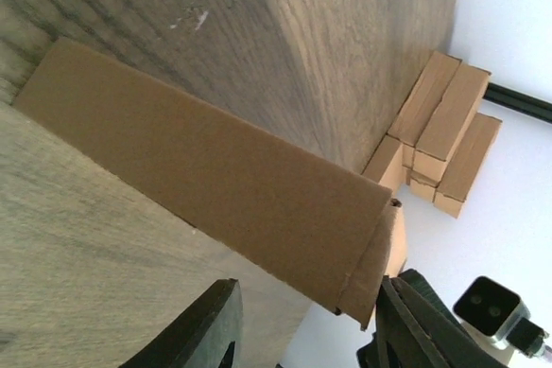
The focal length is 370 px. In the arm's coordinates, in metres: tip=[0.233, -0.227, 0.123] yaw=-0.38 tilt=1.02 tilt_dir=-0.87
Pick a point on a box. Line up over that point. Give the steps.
Box: pixel (217, 189)
Where the gripper would land: (48, 121)
Offset right in the picture ≈ 0.005 m
Offset up in the picture ≈ 0.017 m (as if seen from straight overhead; perspective puts the point's pixel below the landing spot)
Picture right, in the arm's axes = (cos(yaw), sin(yaw)) = (cos(-0.38), sin(-0.38)) = (0.929, -0.371)
Picture up, in the arm's axes = (-sin(yaw), cos(yaw)) = (0.371, 0.929)
Move = offset right × picture right + offset up × picture up = 0.005 × (0.929, -0.371) + 0.017 × (0.371, 0.929) = (0.011, 0.014) m
New position = tip + move = (0.233, -0.227) + (0.011, 0.014) = (0.244, -0.213) m
Length of the move = √(0.011² + 0.014²) = 0.018 m
Lined up to begin with (within 0.02 m)? 0.018 < 0.02, so yes
